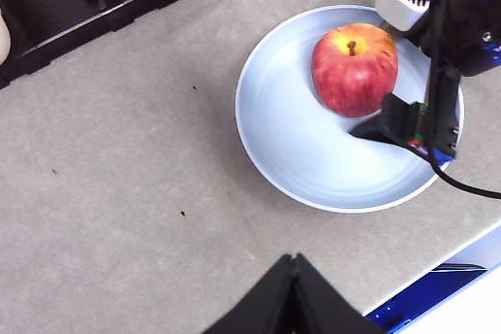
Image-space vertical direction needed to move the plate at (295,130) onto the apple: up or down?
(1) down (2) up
(2) up

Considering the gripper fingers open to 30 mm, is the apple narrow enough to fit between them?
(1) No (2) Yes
(1) No

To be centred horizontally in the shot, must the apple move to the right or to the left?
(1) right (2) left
(2) left

